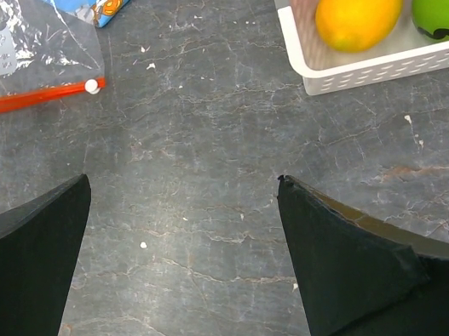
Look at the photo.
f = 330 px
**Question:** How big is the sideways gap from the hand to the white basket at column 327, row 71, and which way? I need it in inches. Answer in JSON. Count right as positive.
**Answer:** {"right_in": 4.2}

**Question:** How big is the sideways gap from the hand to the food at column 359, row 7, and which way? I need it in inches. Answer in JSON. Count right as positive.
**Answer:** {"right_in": 5.6}

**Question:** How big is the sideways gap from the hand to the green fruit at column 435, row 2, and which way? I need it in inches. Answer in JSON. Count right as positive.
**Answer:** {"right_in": 7.6}

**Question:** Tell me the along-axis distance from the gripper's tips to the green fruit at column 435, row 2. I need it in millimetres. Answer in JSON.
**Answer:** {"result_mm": 160}

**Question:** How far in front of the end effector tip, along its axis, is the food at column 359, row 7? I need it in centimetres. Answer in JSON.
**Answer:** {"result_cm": 17.1}

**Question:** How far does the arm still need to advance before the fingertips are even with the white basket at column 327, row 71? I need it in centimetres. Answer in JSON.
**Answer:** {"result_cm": 11.6}

